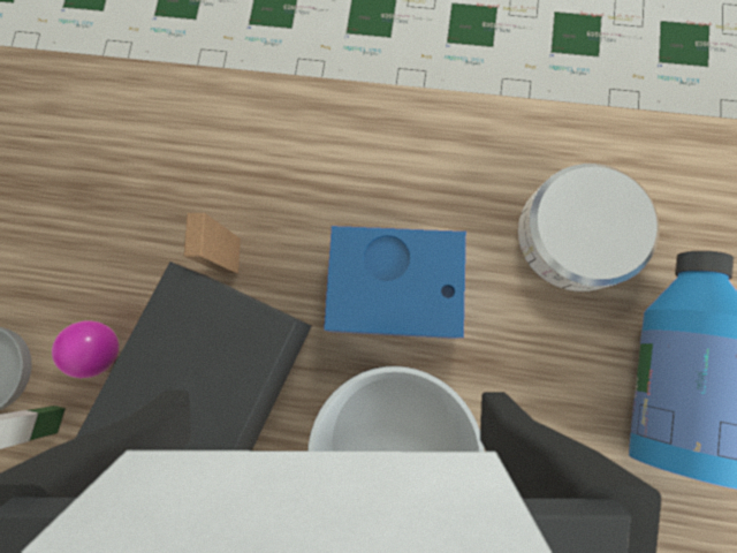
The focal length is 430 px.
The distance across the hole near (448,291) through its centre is 0.9 cm.
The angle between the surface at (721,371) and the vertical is 81 deg.
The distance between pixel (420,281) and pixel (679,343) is 15.7 cm.
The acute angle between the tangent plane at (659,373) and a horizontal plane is 67 deg.
